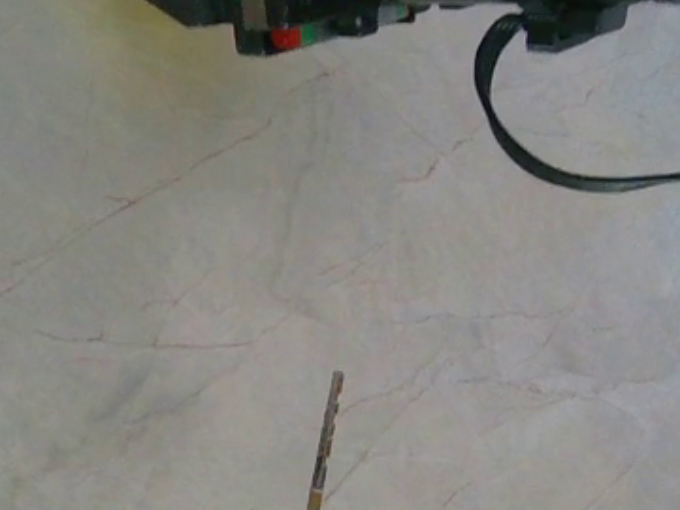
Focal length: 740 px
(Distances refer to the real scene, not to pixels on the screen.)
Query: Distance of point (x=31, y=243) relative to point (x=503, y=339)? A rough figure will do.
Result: Roughly 176 mm in a straight line.
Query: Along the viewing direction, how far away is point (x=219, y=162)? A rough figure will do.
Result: Looks like 222 mm.
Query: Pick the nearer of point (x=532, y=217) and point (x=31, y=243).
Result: It looks like point (x=31, y=243) is nearer.
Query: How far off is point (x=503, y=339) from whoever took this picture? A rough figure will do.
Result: I'd estimate 281 mm.
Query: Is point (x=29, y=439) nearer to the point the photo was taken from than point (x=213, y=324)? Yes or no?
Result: Yes.
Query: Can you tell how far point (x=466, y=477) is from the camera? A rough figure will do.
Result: Maybe 246 mm.
